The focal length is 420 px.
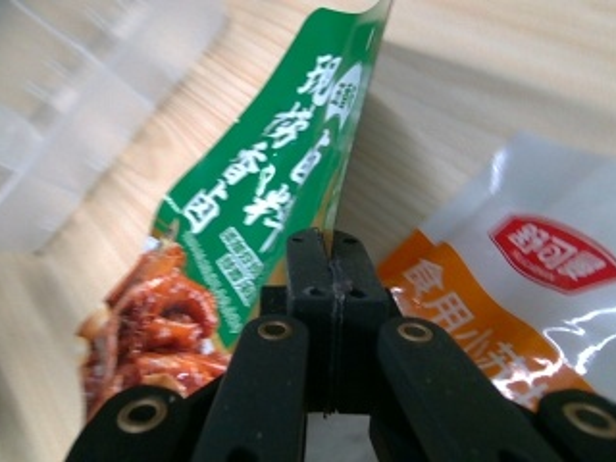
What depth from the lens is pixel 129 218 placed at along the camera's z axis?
0.25 metres

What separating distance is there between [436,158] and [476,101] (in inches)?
1.26

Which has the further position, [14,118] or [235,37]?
[14,118]

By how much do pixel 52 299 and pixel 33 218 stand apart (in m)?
0.05

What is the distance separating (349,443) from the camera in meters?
0.16

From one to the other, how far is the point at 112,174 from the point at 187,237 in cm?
11.3

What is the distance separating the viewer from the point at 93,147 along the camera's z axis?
0.25 m

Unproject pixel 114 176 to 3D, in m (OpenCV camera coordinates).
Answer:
(-0.129, -0.037, 0.269)

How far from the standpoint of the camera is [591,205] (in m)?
0.15

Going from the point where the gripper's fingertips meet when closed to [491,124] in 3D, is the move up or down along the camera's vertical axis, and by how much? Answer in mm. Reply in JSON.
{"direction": "up", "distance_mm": 53}

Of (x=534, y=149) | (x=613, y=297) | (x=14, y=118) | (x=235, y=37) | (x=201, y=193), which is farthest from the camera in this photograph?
(x=14, y=118)

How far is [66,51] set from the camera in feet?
1.05

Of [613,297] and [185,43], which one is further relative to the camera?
[185,43]

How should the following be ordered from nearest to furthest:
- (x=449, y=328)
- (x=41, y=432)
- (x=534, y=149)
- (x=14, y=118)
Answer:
(x=449, y=328)
(x=534, y=149)
(x=41, y=432)
(x=14, y=118)

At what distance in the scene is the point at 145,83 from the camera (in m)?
0.25

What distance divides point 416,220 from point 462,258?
33 millimetres

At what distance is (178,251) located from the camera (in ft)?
0.64

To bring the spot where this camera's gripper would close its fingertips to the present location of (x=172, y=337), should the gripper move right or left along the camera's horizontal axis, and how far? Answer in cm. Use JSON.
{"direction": "left", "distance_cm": 6.0}

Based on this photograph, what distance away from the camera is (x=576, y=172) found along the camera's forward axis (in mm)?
163

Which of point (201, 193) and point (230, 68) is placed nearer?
point (201, 193)

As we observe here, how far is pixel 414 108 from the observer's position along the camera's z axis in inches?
7.94

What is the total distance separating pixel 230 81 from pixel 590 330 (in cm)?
22.1

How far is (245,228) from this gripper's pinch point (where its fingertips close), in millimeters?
74

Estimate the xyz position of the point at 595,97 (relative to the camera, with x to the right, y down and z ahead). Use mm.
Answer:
(114, -53, 173)

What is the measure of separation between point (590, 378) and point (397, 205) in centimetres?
9.7

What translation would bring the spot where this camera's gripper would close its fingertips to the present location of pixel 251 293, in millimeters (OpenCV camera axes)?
(-24, 19, 57)

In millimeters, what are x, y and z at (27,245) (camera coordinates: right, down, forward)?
(-180, 9, 255)
